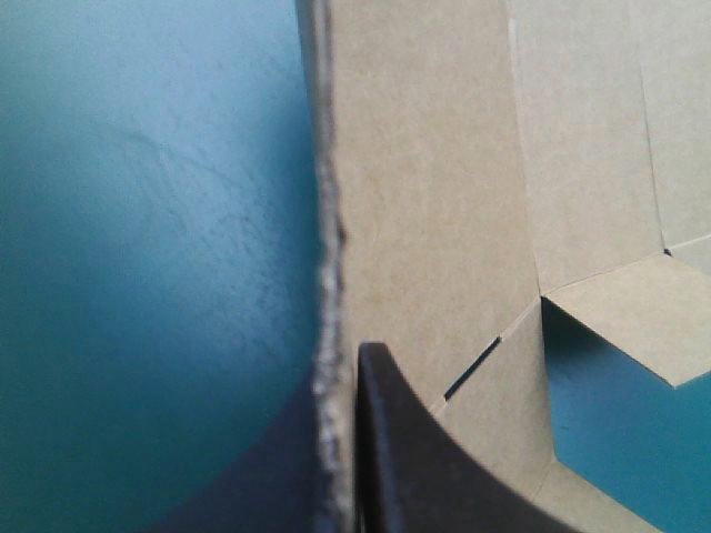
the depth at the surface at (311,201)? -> 13.8 in.
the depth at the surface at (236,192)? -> 13.6 in.
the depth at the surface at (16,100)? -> 13.6 in.
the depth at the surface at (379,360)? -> 4.2 in.
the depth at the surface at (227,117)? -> 14.1 in.
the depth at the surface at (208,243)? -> 13.2 in.
